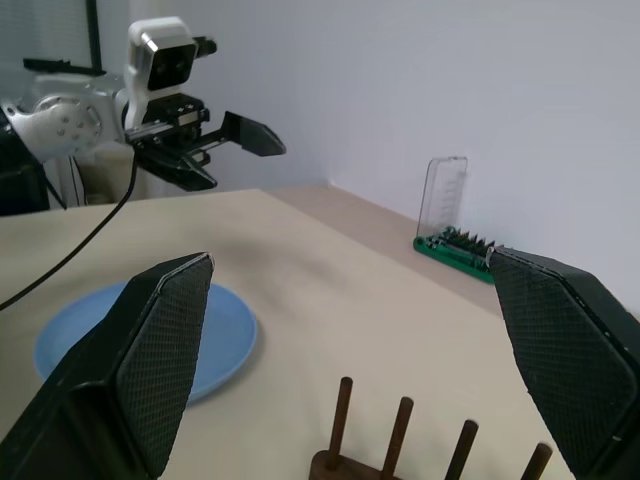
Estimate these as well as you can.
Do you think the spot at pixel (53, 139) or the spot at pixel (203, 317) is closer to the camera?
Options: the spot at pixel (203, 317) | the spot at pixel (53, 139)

the spot at pixel (203, 317)

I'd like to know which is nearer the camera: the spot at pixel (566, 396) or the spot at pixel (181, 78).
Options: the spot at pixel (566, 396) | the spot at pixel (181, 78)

the spot at pixel (566, 396)

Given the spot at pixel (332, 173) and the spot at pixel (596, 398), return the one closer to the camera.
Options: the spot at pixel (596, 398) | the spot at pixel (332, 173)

the spot at pixel (596, 398)

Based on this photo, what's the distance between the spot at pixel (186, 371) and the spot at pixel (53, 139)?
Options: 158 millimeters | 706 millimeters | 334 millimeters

334 millimeters

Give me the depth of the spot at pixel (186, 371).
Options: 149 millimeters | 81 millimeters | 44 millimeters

81 millimeters

